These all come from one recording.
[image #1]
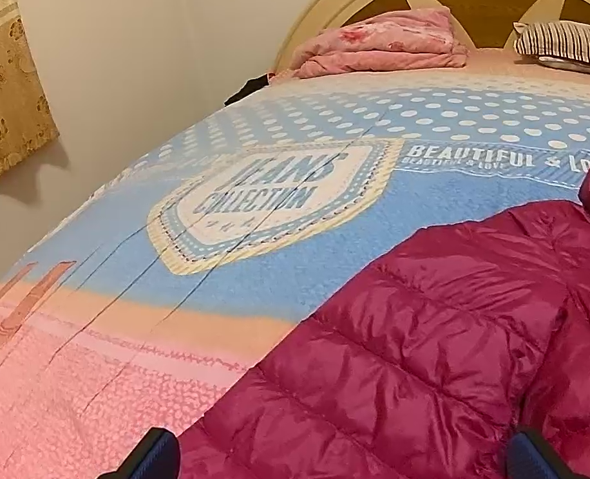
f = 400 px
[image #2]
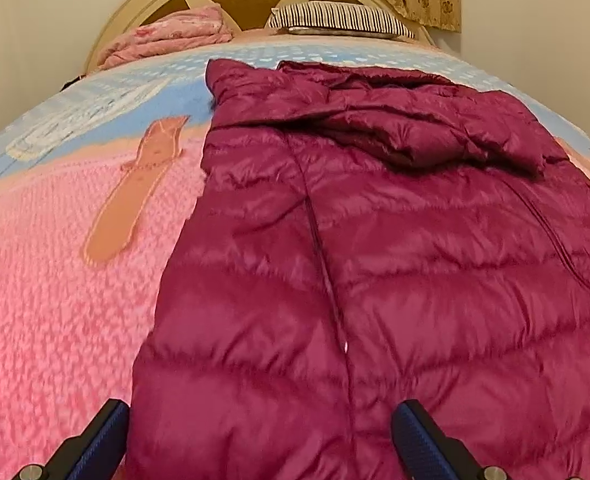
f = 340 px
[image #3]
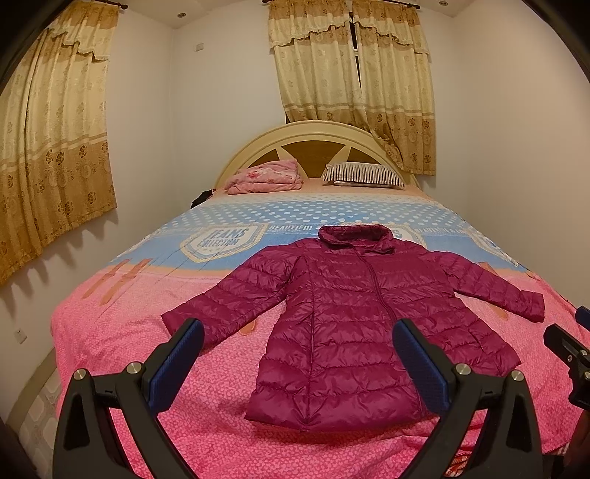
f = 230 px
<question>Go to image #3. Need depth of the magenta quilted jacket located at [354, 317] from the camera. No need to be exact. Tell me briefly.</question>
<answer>About 15 inches.</answer>
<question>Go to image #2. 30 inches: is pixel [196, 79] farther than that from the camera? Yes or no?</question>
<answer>no</answer>
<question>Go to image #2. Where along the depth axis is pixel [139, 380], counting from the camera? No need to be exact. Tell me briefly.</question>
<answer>Roughly 4 inches.</answer>
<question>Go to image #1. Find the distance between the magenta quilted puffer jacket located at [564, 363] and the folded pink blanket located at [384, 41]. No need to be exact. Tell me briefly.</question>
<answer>Straight line: 48 inches.</answer>
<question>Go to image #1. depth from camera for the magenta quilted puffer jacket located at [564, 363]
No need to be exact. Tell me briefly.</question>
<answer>Maybe 6 inches.</answer>
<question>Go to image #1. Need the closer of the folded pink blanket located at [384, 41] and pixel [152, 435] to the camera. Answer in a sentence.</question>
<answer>Pixel [152, 435] is closer to the camera.</answer>
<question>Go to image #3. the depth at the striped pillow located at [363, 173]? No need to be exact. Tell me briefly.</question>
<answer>Depth: 63 inches.</answer>
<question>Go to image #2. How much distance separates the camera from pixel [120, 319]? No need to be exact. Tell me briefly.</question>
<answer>Estimated at 6 inches.</answer>
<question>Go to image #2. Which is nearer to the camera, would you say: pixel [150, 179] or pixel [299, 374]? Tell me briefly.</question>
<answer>Going with pixel [299, 374].</answer>
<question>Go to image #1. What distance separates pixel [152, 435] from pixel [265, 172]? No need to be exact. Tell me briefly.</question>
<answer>Estimated: 19 inches.</answer>
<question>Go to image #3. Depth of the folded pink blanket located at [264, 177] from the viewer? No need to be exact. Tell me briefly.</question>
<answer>Looks like 62 inches.</answer>
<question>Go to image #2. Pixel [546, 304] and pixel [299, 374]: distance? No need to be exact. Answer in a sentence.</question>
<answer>My estimate is 5 inches.</answer>
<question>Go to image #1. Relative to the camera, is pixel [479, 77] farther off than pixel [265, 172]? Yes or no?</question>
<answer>yes</answer>
